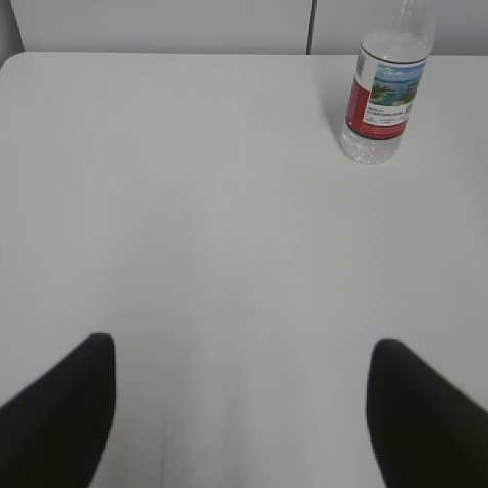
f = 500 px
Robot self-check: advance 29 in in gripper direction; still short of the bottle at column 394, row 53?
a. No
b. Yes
a. No
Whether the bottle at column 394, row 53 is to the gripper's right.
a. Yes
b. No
a. Yes
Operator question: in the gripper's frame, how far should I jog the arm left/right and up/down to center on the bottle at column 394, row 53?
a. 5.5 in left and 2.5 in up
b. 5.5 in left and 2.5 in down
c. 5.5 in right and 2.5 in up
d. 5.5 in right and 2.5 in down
c. 5.5 in right and 2.5 in up
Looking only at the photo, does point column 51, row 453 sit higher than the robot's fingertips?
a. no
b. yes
a. no
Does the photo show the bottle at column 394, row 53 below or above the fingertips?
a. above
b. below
a. above
